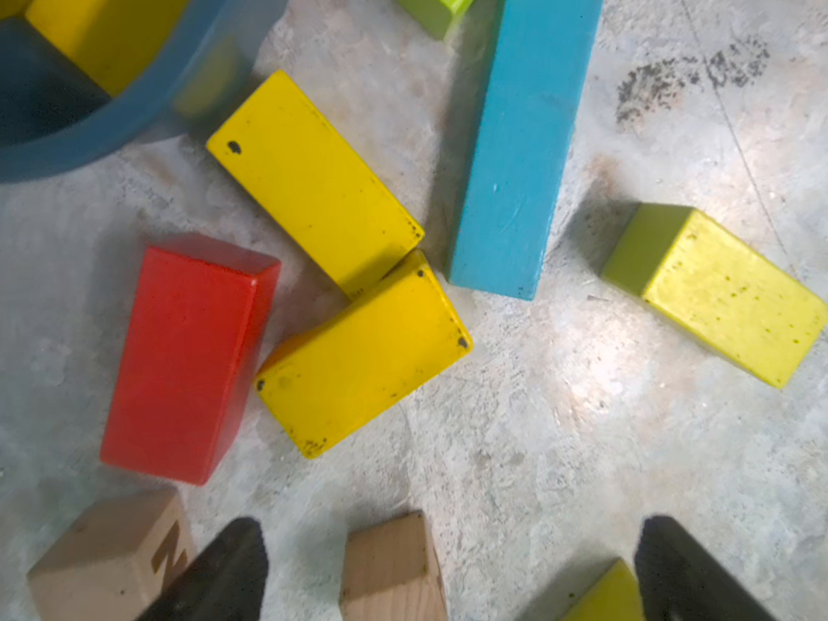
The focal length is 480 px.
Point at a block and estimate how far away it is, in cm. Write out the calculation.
Position in the image: (551, 6)
Opposite edges: (480, 122), (570, 140)
Size in pixels = √((570 − 480)² + (140 − 122)²) = 92 px
True size ≈ 2.8 cm
Distance = focal length × true size / size in pixels = 480 × 2.8 / 92 = 14.6 cm
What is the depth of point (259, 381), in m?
0.13
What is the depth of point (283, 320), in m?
0.16
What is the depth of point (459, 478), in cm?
17.4
